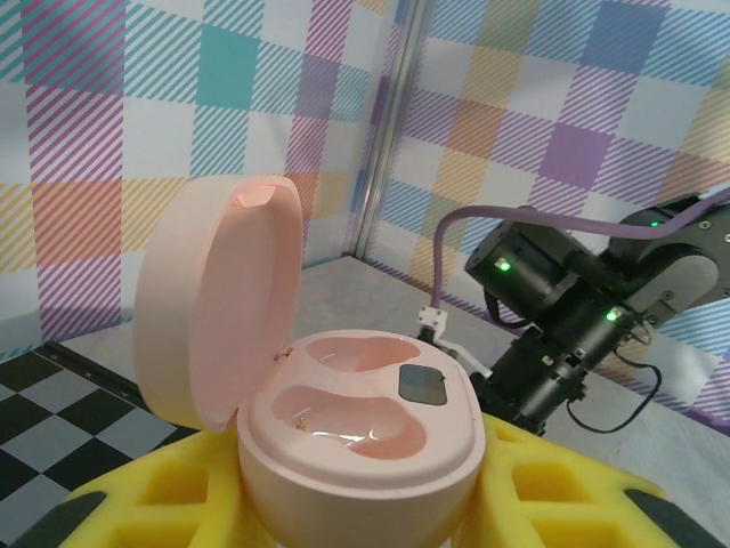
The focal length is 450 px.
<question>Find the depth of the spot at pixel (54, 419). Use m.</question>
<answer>0.333 m</answer>
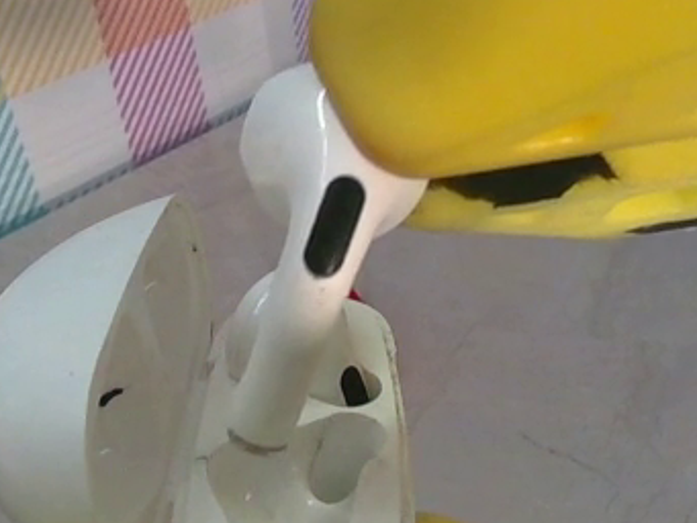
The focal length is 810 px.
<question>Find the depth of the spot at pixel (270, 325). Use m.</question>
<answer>0.064 m</answer>
